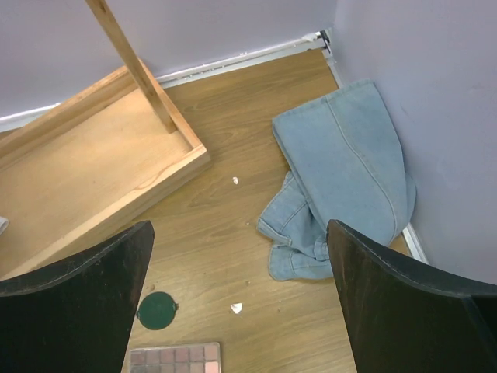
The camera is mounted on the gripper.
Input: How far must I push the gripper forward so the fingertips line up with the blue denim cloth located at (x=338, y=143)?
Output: about 27.4 cm
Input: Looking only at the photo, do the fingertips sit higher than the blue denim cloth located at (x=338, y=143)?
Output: no
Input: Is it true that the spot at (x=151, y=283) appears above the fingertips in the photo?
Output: no
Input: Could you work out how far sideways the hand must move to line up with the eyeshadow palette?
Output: left by 7.6 cm
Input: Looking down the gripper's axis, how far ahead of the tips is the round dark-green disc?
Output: about 6.8 cm
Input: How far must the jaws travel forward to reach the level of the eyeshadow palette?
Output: about 1.1 cm
